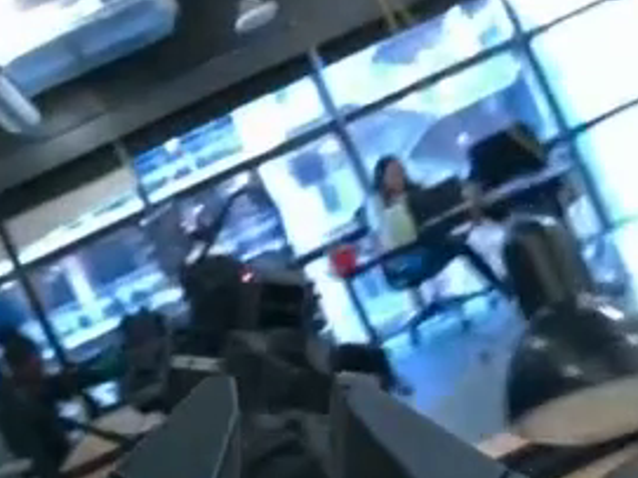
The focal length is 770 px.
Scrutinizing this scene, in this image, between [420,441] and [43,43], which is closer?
[420,441]

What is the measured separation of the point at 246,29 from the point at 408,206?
138.6cm

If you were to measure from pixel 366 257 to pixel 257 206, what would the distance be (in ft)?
2.31

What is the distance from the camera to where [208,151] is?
4.26 m

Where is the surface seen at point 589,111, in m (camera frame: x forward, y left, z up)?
(4.541, -1.494, 0.702)

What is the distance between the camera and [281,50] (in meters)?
4.27

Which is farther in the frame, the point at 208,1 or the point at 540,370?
the point at 208,1

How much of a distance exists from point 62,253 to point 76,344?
1.723 ft

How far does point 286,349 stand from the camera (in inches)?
23.97

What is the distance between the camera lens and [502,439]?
946 mm

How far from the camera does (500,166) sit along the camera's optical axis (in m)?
3.81

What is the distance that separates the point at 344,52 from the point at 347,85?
0.599ft

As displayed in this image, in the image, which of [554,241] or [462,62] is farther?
[462,62]

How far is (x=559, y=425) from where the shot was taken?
529mm

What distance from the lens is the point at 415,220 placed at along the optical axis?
3.72 m

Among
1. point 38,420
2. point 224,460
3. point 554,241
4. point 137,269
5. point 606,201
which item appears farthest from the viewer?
point 606,201

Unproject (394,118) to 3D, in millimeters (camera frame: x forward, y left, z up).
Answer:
(4376, -401, 659)

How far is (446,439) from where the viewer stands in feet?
0.29

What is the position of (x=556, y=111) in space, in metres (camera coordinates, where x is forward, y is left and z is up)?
(4.518, -1.309, 0.702)

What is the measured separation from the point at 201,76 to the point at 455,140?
4.758ft

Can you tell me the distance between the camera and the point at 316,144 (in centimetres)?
431.4

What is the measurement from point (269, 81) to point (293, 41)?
0.811ft

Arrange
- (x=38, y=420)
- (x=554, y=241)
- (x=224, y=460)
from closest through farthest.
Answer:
(x=224, y=460)
(x=554, y=241)
(x=38, y=420)
